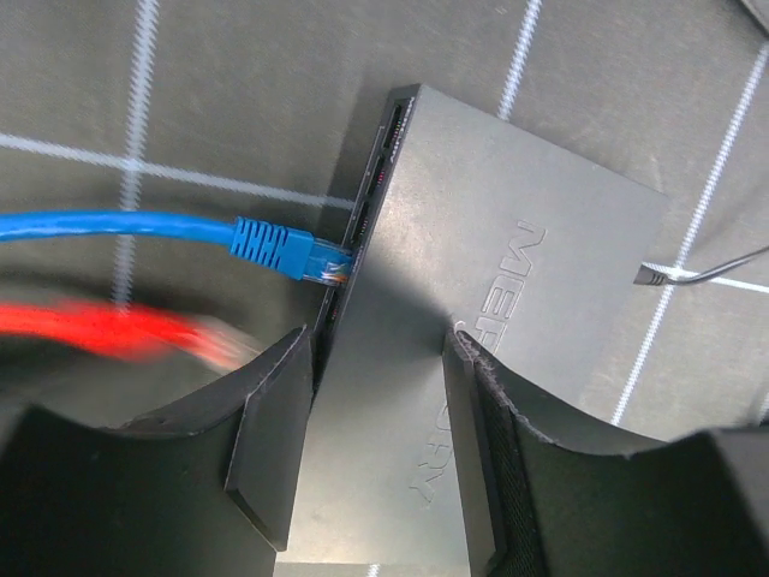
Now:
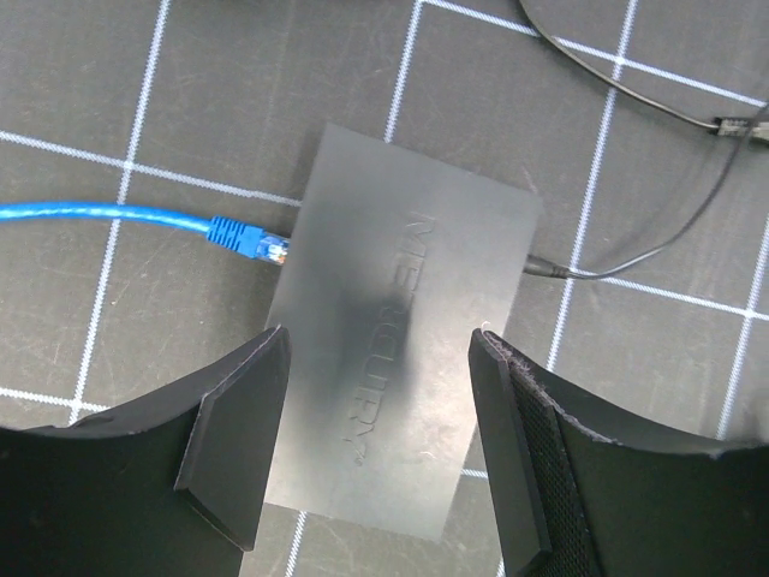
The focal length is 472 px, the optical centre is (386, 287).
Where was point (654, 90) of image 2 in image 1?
out of view
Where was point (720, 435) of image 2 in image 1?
[763, 413]
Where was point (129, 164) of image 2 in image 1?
[135, 163]
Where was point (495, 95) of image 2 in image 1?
[638, 53]
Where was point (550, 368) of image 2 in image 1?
[636, 373]
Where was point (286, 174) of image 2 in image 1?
[369, 171]
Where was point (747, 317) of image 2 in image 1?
out of view
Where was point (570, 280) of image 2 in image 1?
[671, 285]
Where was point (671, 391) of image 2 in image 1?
[734, 380]
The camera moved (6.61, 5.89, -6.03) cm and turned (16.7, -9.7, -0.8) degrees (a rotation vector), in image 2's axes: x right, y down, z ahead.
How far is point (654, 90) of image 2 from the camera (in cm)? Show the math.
Same point in image 1: out of view, so can't triangulate
Depth by eye ≈ 23.5 cm
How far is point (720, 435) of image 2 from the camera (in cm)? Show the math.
Same point in image 1: (763, 413)
Lens distortion: small
Corrected for the turn = (763, 413) rotated by (-16.7, 9.7, 0.8) degrees = (992, 631)
Shift in x = 992 - 720 = 272 px
Pixels from centre = 992 - 386 = 606 px
Depth = (focal length × move right - pixels from centre × move ahead) / shift = (472 × 6.61 - 606 × (-6.03)) / 272 = (3119.92 - (-3654.18)) / 272 = 6774.1 / 272 = 24.9 cm
